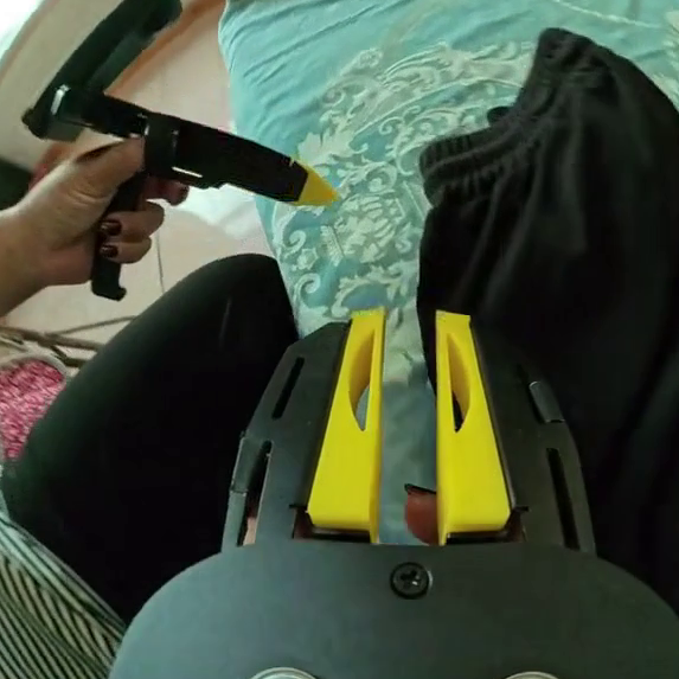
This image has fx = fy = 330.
Input: the depth at the spot at pixel [466, 452], in centimetres?
Output: Depth: 6.9 centimeters.
Input: For this image, determine the depth of the spot at pixel [503, 436]. (in centimetres)
Output: Looks like 7.0 centimeters.
Input: Estimate the camera's range to the spot at pixel [305, 37]. (in centimetres)
Output: The depth is 36.8 centimeters.
Input: The spot at pixel [192, 232] vs the spot at pixel [453, 604]: is the first one farther from the camera?
Output: yep
Input: What is the depth value of the spot at pixel [484, 411], in centimetres?
Output: Roughly 7.6 centimeters.
